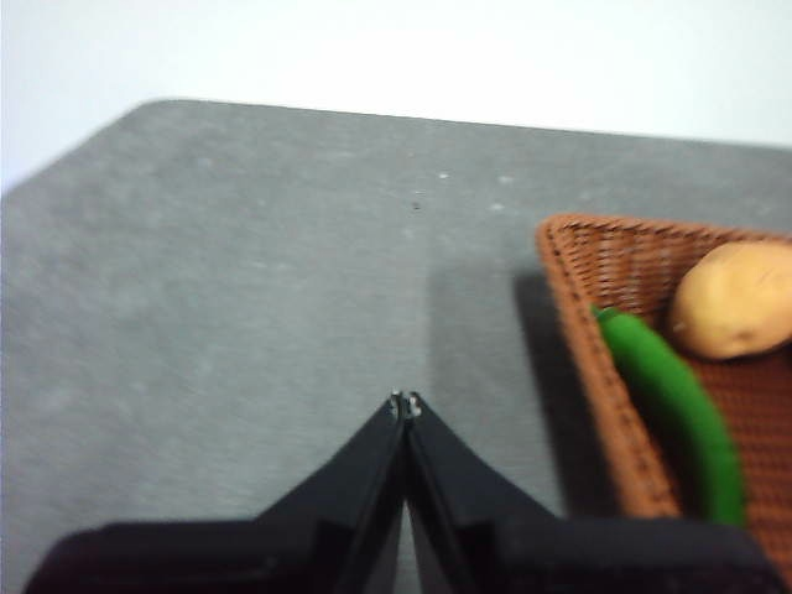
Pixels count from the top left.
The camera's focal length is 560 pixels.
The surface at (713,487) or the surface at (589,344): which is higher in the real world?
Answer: the surface at (589,344)
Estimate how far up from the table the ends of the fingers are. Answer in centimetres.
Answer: roughly 11.1 cm
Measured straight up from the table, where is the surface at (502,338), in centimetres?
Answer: roughly 0.0 cm
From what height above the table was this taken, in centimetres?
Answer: roughly 20.7 cm
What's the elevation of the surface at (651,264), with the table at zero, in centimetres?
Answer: roughly 3.5 cm
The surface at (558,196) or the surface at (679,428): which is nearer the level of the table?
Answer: the surface at (558,196)
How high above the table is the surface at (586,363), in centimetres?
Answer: roughly 5.9 cm
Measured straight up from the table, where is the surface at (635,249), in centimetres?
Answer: roughly 4.4 cm
